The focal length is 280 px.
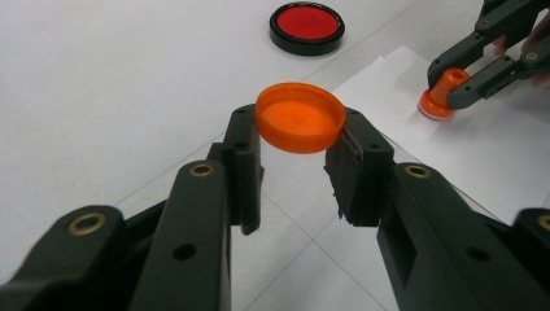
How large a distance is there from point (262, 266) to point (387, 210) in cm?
8.9

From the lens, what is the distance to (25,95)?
0.679 ft

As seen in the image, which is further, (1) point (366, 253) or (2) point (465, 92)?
(2) point (465, 92)

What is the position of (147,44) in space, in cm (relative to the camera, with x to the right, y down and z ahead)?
(-11.3, -9.9, 24.8)

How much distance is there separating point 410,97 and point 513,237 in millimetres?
182

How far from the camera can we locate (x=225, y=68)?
23.5cm

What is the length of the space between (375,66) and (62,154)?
0.245m

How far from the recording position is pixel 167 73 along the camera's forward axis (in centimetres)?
22.9

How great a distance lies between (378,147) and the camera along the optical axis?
83 millimetres

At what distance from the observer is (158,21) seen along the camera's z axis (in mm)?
270

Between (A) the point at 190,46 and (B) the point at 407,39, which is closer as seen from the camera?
(A) the point at 190,46

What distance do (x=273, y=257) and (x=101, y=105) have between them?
0.542ft

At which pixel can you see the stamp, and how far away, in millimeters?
(440, 93), 199 millimeters

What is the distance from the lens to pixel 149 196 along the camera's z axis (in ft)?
0.546

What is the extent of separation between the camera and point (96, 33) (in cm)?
25.4

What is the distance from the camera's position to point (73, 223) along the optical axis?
57mm

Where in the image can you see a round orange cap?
(300, 118)

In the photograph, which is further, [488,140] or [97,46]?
[97,46]

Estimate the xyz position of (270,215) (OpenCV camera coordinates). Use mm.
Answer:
(-3, 35, 163)
